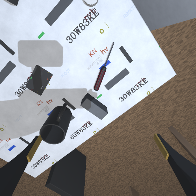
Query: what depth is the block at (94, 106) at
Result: That's 36.4 cm.
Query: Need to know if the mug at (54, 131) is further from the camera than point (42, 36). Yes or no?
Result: Yes
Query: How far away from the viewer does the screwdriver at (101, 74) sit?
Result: 35.7 cm, roughly.
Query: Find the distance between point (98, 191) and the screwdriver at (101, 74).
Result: Just about 245.7 cm.
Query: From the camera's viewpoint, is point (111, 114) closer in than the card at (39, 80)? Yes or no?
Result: No
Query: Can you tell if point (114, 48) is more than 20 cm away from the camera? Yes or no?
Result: Yes
